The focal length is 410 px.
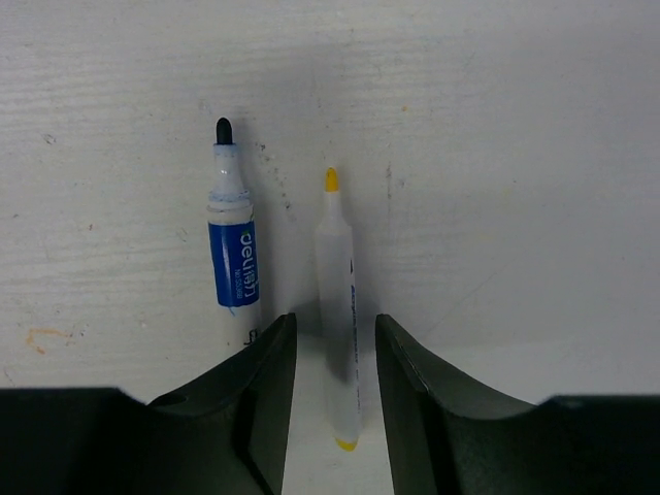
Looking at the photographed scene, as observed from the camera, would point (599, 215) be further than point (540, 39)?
Yes

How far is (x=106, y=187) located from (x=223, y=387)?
8.9 centimetres

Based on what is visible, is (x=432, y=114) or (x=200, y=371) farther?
(x=200, y=371)

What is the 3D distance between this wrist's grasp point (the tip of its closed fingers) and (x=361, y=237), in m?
0.026

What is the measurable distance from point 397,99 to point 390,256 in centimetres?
5.4

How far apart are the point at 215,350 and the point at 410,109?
0.367 feet

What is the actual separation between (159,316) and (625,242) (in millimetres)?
179

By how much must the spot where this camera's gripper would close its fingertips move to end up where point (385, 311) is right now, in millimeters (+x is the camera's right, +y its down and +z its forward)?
(19, 4, 6)

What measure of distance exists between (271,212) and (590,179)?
11.4 centimetres

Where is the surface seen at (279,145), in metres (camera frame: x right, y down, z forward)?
(-0.019, -0.035, 0.131)

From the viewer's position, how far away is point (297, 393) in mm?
164

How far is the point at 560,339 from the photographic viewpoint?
0.168 meters

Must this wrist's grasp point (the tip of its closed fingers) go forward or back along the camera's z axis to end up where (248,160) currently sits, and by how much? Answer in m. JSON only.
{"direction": "back", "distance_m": 0.018}

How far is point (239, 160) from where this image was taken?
0.131 m

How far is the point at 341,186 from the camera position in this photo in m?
0.137

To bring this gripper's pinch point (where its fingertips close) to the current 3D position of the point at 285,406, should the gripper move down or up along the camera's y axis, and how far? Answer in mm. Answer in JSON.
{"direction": "down", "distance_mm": 27}

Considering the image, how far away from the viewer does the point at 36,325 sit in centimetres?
14.6

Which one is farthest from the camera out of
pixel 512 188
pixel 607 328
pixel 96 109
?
pixel 607 328

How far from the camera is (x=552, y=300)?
16.1 cm

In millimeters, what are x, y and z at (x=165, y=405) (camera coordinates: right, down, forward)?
(-29, 26, 68)

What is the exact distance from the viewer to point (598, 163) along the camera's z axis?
5.63 inches

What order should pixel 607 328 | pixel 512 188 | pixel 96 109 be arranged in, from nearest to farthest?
1. pixel 96 109
2. pixel 512 188
3. pixel 607 328

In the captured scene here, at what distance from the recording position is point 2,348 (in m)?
0.147

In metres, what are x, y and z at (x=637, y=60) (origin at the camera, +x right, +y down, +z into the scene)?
(0.098, -0.064, 0.132)

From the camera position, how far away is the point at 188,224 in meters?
0.137

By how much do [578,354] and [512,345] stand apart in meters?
0.031

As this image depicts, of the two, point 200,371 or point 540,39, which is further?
point 200,371
